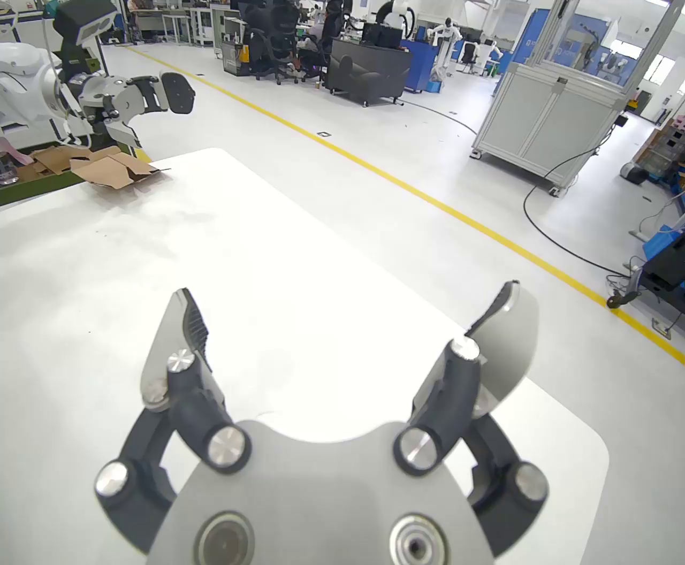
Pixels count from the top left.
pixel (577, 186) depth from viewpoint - 259.4 cm
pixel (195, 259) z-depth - 42.6 cm
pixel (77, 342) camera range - 31.5 cm
